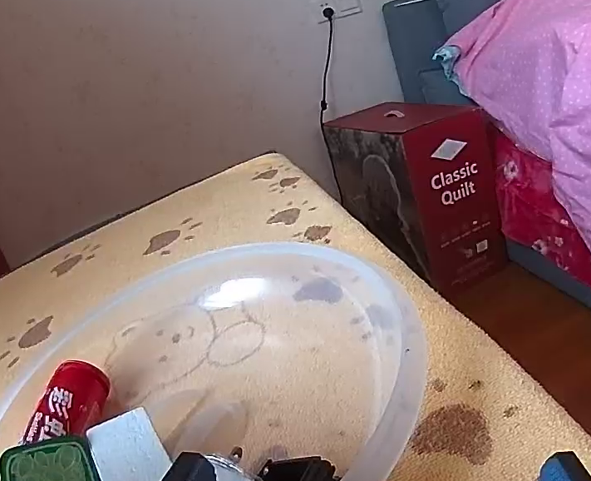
Estimate how far from the lens point x=152, y=153 is.
=> 168cm
Depth reading at point x=84, y=412?
=> 23cm
Along the viewing direction, how far away is point x=421, y=75?
=> 162cm
Find the depth of point x=470, y=172.
=> 137cm
the depth at point x=501, y=250?
=> 146cm
i need the depth for point x=80, y=41
=> 151cm
Camera-to-point x=88, y=142 range?
=> 161cm
